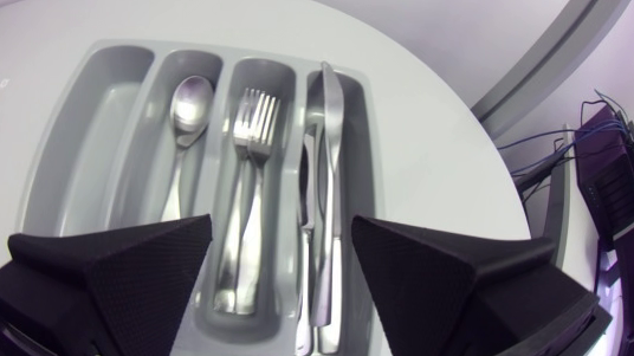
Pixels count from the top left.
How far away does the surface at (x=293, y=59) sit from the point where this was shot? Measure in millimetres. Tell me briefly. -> It's roughly 228 millimeters from the lens.
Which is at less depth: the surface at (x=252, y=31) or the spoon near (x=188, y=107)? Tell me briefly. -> Pretty sure it's the spoon near (x=188, y=107).
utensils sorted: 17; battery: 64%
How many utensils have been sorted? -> 17 utensils
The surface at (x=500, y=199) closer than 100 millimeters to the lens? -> No.
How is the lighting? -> Bright, with a slight purple tint
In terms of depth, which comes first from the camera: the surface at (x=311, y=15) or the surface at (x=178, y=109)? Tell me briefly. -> Going with the surface at (x=178, y=109).
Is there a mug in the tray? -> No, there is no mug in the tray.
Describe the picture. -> A gray cutlery tray holding metal spoons, forks and knives sits on a white surface, with two dark gripper fingers in front.
